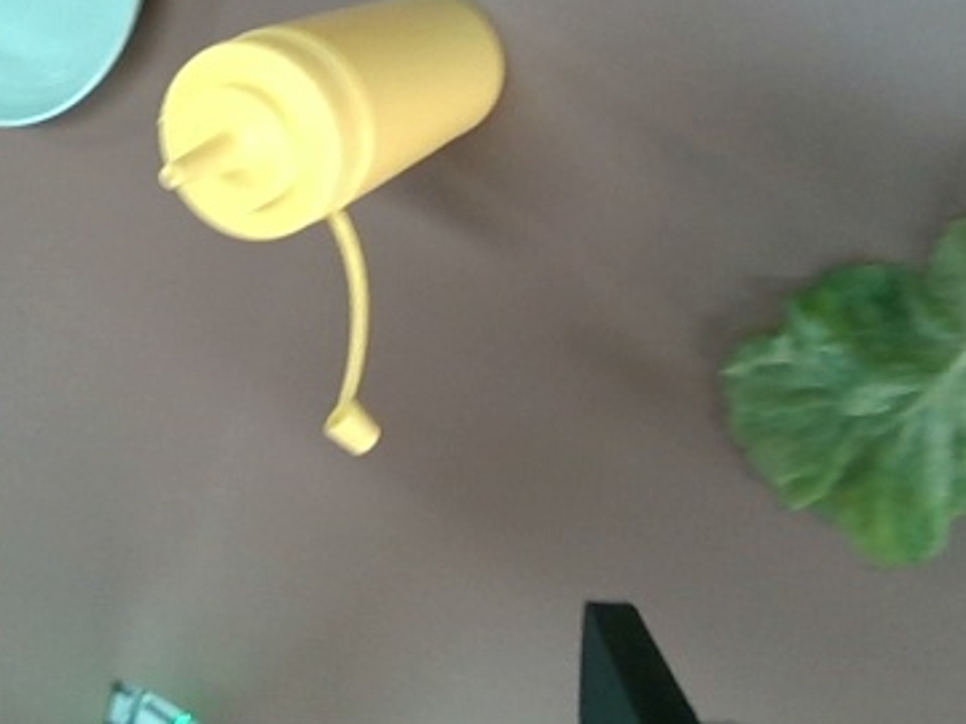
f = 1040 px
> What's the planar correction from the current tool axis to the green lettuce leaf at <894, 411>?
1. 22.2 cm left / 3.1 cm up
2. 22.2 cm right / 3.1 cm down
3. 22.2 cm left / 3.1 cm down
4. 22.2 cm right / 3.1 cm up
2
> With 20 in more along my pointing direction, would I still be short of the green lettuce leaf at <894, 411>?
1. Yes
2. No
2
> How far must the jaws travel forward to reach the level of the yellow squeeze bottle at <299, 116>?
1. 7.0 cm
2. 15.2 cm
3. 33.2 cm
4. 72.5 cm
2
